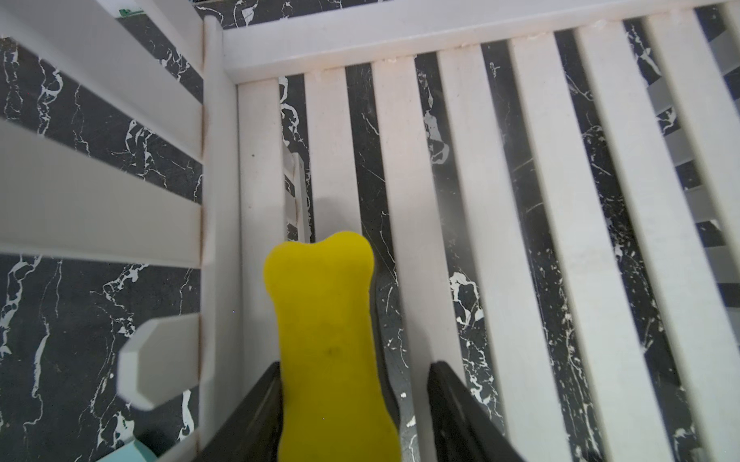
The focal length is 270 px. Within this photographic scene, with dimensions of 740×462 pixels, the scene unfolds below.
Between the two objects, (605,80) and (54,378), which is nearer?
(605,80)

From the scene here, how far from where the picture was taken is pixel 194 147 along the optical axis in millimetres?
98

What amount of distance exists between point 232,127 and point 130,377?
91 mm

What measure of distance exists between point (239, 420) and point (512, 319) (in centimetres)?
9.1

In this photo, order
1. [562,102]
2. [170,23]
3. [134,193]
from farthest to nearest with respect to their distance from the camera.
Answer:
[562,102] → [170,23] → [134,193]

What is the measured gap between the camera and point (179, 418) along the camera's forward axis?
0.224 m

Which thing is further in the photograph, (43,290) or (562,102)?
(43,290)

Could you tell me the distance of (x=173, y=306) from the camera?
0.785 ft

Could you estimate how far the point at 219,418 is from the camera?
8.9cm

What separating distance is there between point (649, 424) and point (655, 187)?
77 millimetres

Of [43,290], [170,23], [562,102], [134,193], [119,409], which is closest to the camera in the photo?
[134,193]

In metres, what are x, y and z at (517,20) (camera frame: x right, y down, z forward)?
(0.061, -0.082, 0.112)

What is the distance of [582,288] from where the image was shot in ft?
0.328

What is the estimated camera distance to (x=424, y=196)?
0.108m

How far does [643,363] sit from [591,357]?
0.016 meters

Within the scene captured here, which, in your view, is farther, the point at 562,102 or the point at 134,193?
the point at 562,102

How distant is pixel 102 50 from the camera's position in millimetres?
66

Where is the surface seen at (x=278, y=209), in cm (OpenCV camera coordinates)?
(-3.8, -0.8, 11.2)

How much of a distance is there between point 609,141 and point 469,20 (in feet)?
0.240

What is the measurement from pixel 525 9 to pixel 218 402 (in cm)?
18.1

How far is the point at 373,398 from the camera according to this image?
0.270ft

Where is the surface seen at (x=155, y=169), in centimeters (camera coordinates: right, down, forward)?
(-21.4, -5.8, 26.3)

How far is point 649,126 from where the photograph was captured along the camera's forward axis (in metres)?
0.110
